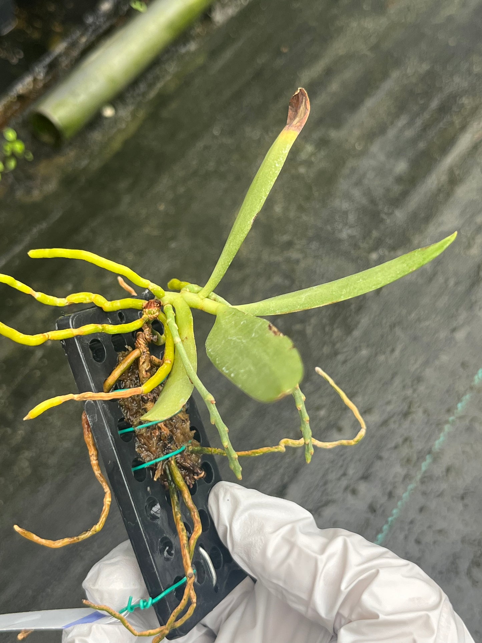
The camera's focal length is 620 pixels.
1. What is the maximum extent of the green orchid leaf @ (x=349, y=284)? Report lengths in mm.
69 mm
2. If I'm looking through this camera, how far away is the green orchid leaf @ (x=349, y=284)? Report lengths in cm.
19.1 cm
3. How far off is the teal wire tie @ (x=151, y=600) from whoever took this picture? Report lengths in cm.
21.3 cm
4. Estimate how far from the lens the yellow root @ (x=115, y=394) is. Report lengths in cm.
19.3 cm
